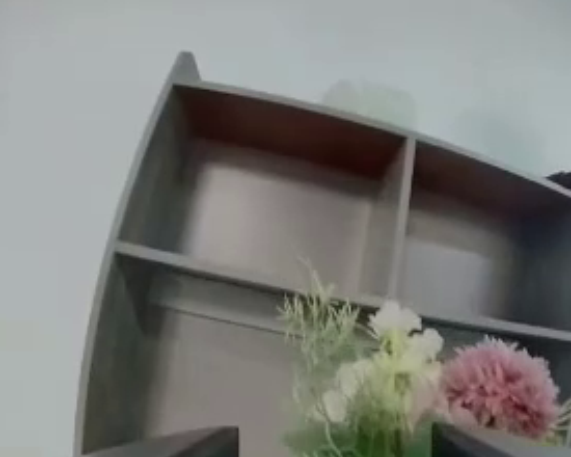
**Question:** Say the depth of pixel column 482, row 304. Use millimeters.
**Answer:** 460mm

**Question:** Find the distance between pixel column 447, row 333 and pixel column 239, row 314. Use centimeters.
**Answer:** 32.3cm

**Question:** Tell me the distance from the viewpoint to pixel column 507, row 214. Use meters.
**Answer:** 0.484m

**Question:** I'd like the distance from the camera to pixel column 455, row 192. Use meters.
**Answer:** 0.475m

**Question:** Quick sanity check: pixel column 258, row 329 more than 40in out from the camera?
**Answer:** no

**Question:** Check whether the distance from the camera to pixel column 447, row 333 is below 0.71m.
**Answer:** yes

